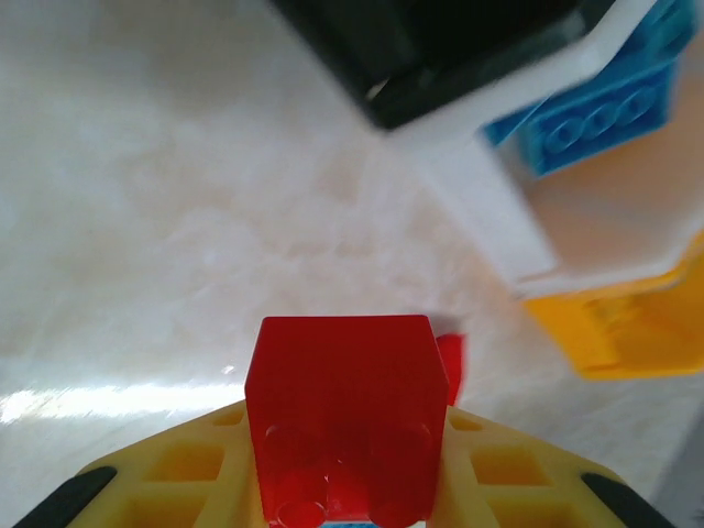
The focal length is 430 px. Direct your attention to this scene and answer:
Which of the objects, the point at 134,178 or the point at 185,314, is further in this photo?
the point at 185,314

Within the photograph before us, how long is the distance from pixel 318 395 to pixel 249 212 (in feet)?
0.36

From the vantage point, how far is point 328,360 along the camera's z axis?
2.90 inches

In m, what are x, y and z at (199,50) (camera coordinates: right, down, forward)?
(-0.046, -0.070, 0.137)

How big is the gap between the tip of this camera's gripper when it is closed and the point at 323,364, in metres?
0.03

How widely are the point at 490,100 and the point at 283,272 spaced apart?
102 millimetres

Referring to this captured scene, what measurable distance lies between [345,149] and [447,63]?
5.8cm

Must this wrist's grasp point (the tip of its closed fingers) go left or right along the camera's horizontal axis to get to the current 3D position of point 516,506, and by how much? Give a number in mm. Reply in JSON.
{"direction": "right", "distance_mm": 23}

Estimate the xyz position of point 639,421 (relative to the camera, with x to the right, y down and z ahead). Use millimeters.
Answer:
(320, 167, 464)

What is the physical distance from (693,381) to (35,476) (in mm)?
630

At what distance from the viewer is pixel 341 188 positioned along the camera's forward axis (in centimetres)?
18.1

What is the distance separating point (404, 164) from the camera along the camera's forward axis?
0.630ft

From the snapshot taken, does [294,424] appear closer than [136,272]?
Yes

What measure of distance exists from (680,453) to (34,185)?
76.7 cm

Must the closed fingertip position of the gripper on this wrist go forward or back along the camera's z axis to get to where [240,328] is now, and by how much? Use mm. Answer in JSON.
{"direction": "forward", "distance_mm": 88}

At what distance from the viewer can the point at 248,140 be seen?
0.15 m

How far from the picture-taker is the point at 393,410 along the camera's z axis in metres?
0.07

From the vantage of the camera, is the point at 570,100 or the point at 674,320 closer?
the point at 570,100

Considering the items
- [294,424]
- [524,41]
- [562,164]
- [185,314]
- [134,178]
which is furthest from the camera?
[562,164]

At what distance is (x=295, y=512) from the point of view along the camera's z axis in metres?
0.07

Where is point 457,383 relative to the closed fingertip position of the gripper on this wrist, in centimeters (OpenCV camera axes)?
(6.4, 3.2, 15.5)

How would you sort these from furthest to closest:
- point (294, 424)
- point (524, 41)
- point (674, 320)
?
point (674, 320) > point (524, 41) > point (294, 424)

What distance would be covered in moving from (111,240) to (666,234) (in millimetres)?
222

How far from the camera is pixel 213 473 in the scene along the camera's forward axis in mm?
71

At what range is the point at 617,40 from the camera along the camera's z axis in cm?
11.4

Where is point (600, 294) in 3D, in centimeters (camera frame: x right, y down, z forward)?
(12.1, 1.3, 20.4)

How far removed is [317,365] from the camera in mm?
72
